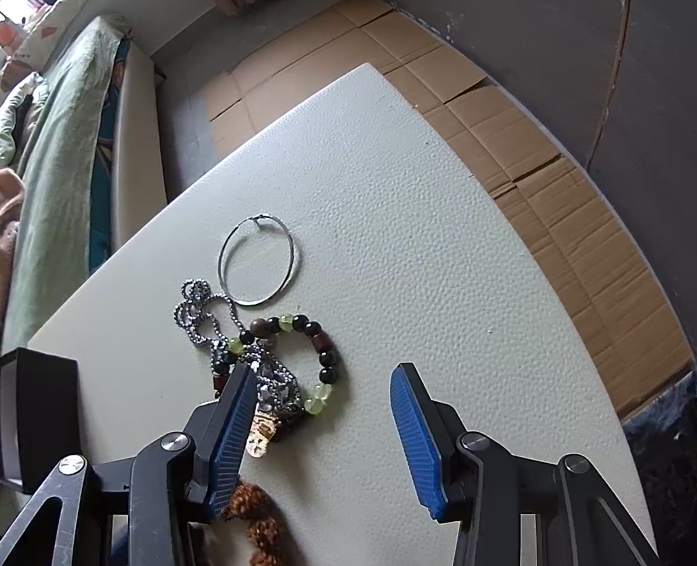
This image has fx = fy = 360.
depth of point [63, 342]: 0.245 meters
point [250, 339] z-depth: 0.168 meters
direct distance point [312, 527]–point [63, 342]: 0.269 meters
